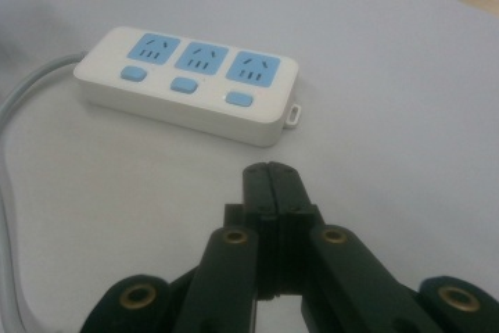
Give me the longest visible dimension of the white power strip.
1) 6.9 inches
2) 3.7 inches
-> 1)
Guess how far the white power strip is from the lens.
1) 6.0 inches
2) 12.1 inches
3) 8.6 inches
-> 3)
